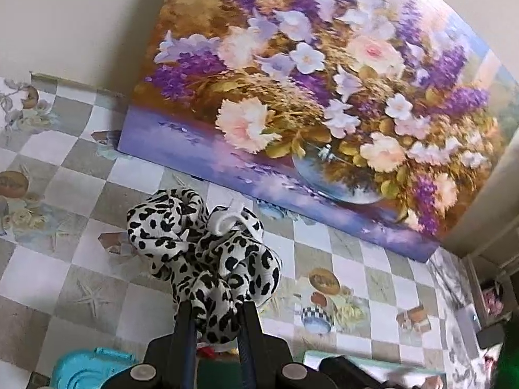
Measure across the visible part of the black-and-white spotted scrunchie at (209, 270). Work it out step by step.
True size ≈ 5.1 cm
Opposite edges: (170, 282), (258, 220)
Apparent size = sqrt((258 - 170)^2 + (282 - 220)^2) = 108 px
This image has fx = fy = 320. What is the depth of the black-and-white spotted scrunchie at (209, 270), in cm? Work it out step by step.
Distance from the camera = focal length * true size / apparent size = 320 * 5.1 / 108 = 15.1 cm
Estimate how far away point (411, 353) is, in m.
0.411
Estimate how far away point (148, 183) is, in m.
0.415
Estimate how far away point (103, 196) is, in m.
0.381
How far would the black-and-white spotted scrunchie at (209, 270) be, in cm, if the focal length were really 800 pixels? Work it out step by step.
Distance from the camera = focal length * true size / apparent size = 800 * 5.1 / 108 = 37.8 cm
